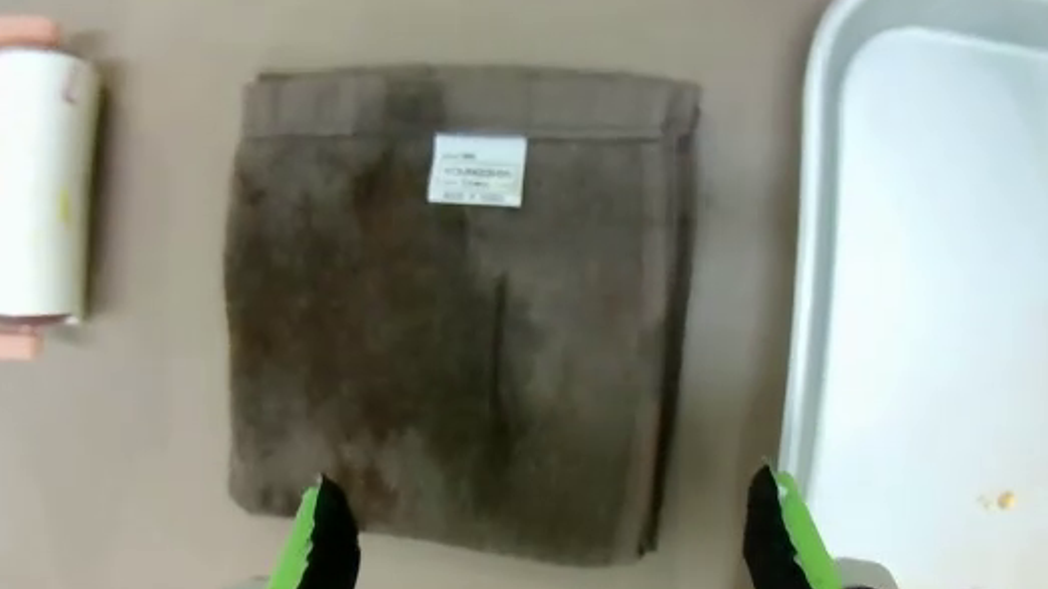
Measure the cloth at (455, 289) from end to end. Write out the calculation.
Physical size: about 16.4 cm
Endpoints: (440, 541), (469, 67)
Apparent size = sqrt((469 - 440)^2 + (541 - 67)^2) = 475 px
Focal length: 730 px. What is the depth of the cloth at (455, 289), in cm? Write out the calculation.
Distance = focal length * physical size / apparent size = 730 * 16.4 / 475 = 25.2 cm
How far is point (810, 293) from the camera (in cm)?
20.7
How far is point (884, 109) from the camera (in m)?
0.23
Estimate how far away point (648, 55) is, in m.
0.24
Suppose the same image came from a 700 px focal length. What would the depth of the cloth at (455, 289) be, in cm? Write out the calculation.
Distance = focal length * physical size / apparent size = 700 * 16.4 / 475 = 24.2 cm
